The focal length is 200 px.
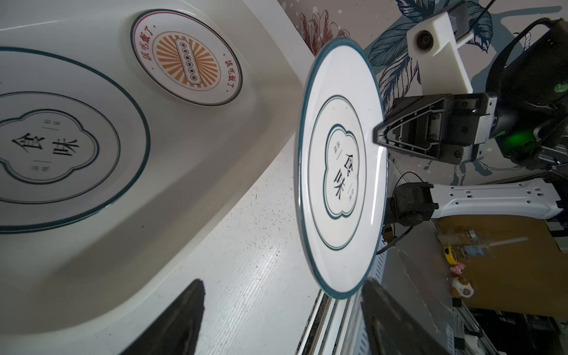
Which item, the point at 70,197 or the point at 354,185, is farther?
the point at 70,197

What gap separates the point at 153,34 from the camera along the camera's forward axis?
32.4 centimetres

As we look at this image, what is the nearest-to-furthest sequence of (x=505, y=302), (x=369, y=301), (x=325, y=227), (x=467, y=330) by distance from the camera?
1. (x=369, y=301)
2. (x=325, y=227)
3. (x=467, y=330)
4. (x=505, y=302)

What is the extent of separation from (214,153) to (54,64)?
0.198 metres

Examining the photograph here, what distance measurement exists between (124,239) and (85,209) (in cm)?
5.1

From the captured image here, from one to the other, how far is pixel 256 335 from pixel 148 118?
0.332m

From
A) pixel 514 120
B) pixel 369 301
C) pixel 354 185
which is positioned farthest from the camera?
pixel 514 120

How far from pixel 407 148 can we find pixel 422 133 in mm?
21

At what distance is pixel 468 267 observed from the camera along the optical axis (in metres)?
0.838

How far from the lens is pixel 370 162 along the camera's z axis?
214 millimetres

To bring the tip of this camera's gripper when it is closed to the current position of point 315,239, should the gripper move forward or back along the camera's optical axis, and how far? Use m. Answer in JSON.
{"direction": "forward", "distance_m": 0.018}

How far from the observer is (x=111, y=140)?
24.1 cm

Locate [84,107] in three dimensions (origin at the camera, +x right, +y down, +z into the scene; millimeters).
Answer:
(-232, -72, 234)

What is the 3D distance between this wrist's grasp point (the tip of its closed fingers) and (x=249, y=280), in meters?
0.243

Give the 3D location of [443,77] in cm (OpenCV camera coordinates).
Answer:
(17.8, -10.0, 22.1)

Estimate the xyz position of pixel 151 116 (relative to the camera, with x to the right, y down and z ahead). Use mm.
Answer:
(-191, -77, 291)

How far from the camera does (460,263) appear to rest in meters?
0.765

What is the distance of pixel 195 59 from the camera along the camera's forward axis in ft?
1.170

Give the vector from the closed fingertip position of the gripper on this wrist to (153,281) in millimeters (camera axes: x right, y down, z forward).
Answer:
(-108, 34, 74)

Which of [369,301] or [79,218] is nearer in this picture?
[369,301]

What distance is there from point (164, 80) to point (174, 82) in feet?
0.049

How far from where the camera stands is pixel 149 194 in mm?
262

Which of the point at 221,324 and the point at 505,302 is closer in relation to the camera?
the point at 221,324

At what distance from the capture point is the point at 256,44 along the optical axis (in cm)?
40.1

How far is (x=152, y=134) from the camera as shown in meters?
0.285

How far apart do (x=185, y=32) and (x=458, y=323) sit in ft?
3.518

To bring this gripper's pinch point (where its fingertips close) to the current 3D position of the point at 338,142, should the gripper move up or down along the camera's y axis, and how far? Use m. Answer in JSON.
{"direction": "up", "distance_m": 0.073}
